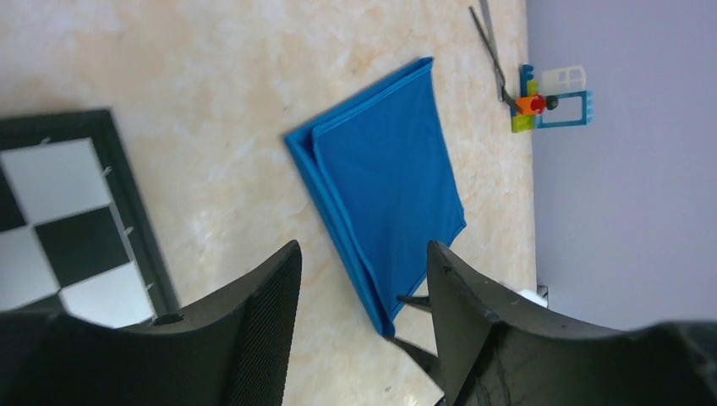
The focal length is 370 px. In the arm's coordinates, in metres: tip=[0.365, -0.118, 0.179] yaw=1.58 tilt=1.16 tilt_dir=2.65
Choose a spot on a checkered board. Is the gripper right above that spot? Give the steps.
Checkered board: pixel (80, 260)
Going straight down, the gripper lands at: (197, 240)
Offset right in the image ≈ -0.070 m
Offset up in the image ≈ -0.008 m
Image right, in the arm's axes = (cos(yaw), sin(yaw)) = (cos(1.58), sin(1.58)) = (-0.009, 1.000)
Image up, in the arm's axes = (-sin(yaw), cos(yaw)) = (-1.000, -0.009)
Move = offset right × image right + offset up × image up = -0.070 × (-0.009, 1.000) + (-0.008) × (-1.000, -0.009) = (0.009, -0.070) m
New position = tip + move = (0.365, -0.118) + (0.009, -0.070) = (0.374, -0.188) m
Distance to move = √(0.009² + (-0.070)²) = 0.071 m
Lined up (within 0.02 m)? 0.071 ≥ 0.02, so no
